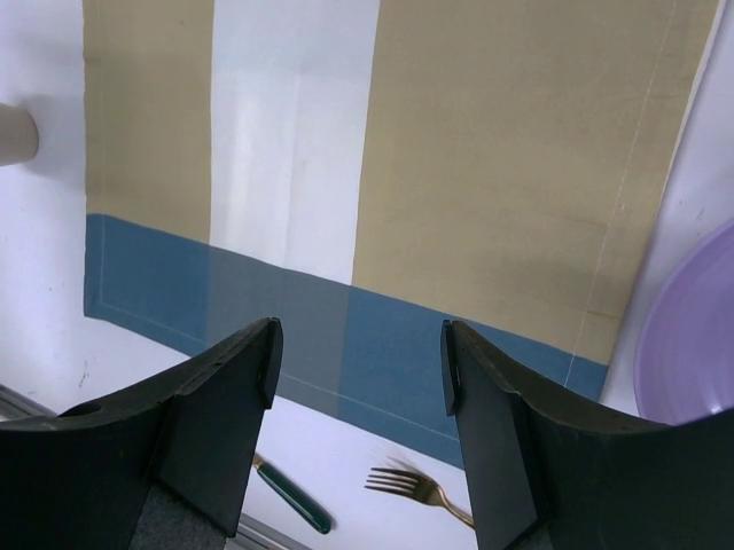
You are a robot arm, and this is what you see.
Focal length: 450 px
Please estimate how far point (187, 520) lies from point (0, 395). Report lengths in cm. 71
Compared with point (336, 133), is point (0, 395) farther from the camera? Write 1 for yes and 0 for no. 1
How far back from the lens is point (617, 270), in cm? 25
Can you see whether point (502, 400) or point (311, 33) is farther from the camera? point (311, 33)
